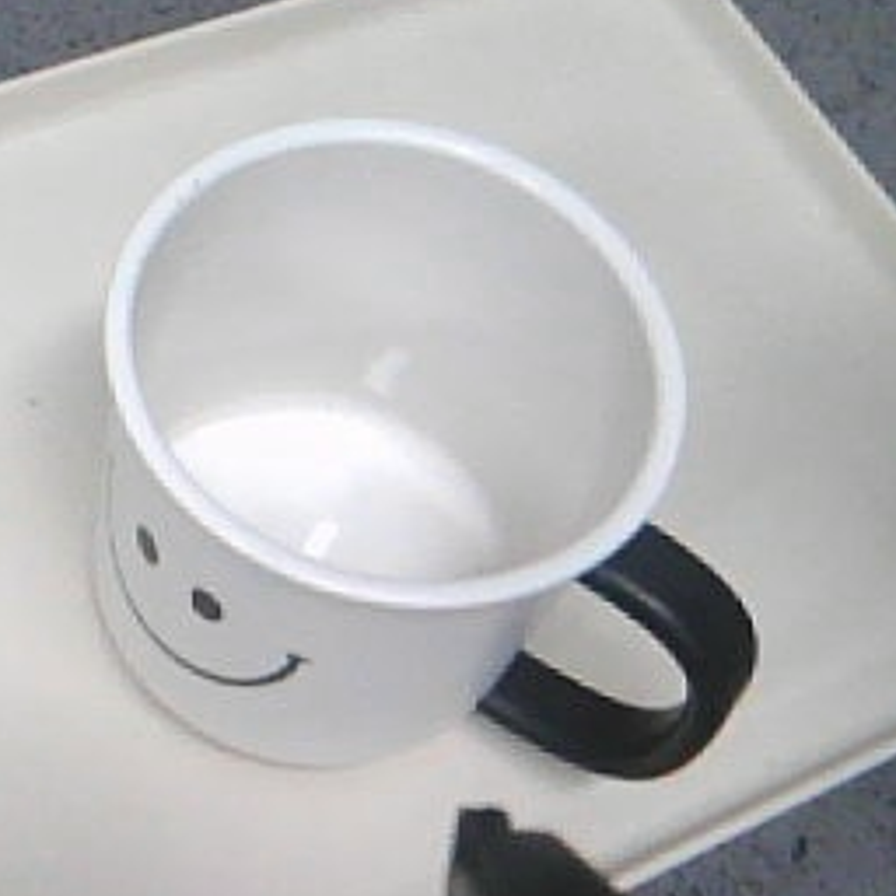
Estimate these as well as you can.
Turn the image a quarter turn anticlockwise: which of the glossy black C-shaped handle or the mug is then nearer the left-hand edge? the mug
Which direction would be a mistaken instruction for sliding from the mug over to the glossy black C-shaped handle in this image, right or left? left
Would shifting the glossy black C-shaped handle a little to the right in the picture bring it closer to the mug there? no
